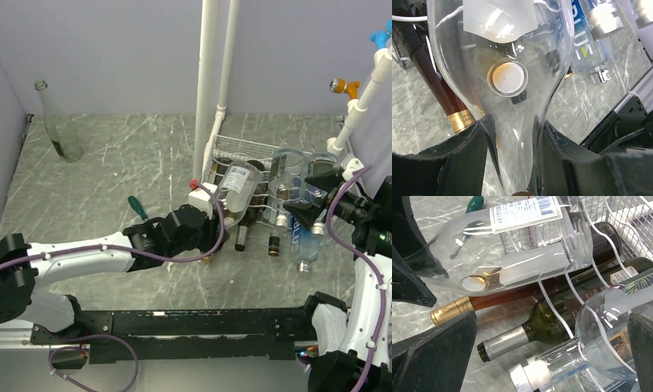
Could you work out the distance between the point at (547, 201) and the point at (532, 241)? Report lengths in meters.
~0.044 m
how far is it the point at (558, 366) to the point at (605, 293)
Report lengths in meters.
~0.085 m
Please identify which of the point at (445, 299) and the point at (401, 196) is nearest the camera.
the point at (401, 196)
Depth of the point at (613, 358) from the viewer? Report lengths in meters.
~0.224 m
